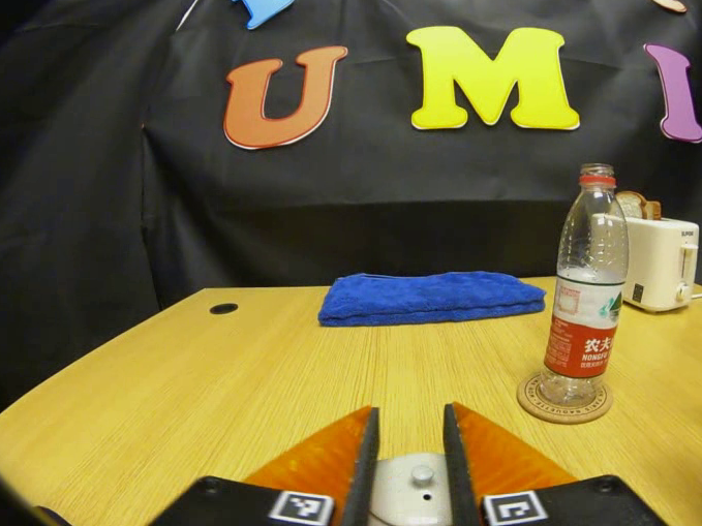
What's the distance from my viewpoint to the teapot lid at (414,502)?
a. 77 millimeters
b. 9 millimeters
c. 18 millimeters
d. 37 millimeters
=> a
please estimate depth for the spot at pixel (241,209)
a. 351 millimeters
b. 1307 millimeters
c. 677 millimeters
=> c
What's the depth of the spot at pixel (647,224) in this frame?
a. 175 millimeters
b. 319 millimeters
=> b
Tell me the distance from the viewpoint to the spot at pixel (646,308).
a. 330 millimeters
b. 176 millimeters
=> a
